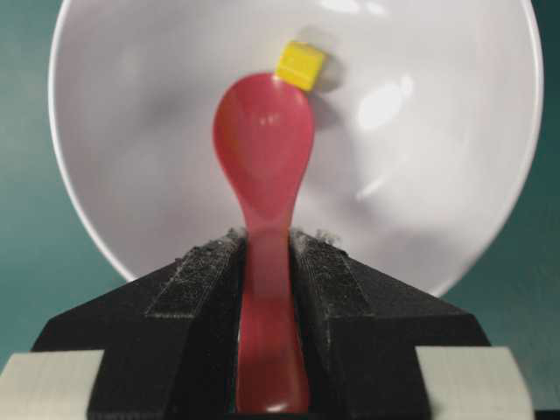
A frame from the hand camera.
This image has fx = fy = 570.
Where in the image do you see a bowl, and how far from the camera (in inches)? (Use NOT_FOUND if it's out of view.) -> column 132, row 132, 8.3 inches
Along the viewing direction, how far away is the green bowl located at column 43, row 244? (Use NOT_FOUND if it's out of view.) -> NOT_FOUND
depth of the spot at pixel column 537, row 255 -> ~8.9 inches.
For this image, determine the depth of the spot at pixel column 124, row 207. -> ~7.9 inches.
